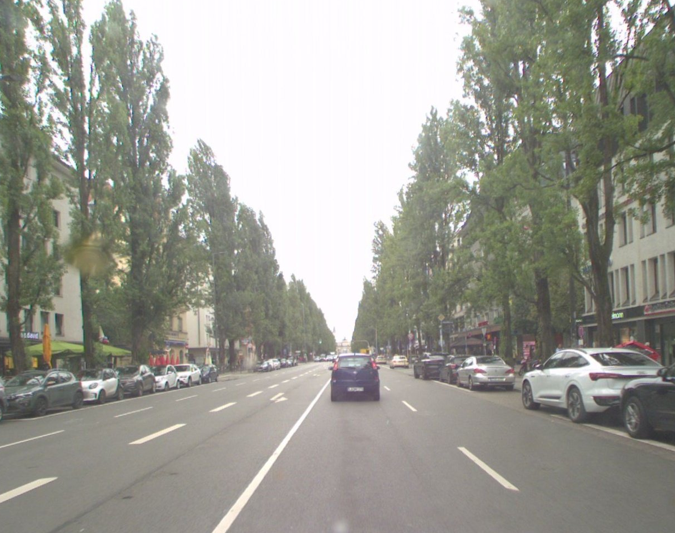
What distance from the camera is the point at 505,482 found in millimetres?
5980

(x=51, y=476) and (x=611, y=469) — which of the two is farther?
(x=51, y=476)

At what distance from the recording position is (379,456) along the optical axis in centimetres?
773

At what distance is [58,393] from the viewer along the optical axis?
18680 mm

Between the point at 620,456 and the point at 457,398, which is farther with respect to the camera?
the point at 457,398

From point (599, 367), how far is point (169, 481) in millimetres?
8799

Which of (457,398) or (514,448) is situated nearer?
(514,448)

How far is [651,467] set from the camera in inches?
259

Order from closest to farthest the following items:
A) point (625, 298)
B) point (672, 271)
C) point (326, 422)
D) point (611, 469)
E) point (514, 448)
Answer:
1. point (611, 469)
2. point (514, 448)
3. point (326, 422)
4. point (672, 271)
5. point (625, 298)

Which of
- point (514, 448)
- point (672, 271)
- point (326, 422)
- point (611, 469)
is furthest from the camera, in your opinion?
point (672, 271)

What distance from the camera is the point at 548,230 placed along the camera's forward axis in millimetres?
20985

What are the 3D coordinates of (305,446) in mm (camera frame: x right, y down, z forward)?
(-540, 2984, 8679)

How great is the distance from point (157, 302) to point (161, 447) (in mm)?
36917

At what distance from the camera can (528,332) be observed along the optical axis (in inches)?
2158

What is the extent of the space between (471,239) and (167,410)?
88.0 ft

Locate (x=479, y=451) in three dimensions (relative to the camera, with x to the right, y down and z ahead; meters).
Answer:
(2.19, 2.81, 7.95)

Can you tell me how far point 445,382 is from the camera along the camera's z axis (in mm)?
28034

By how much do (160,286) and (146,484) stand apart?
35.6m

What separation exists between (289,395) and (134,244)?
2593cm

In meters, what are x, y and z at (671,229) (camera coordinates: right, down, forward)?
(18.01, -1.82, 29.59)

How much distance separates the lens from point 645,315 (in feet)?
104

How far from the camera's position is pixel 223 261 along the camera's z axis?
6670cm

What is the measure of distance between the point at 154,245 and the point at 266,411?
29552mm
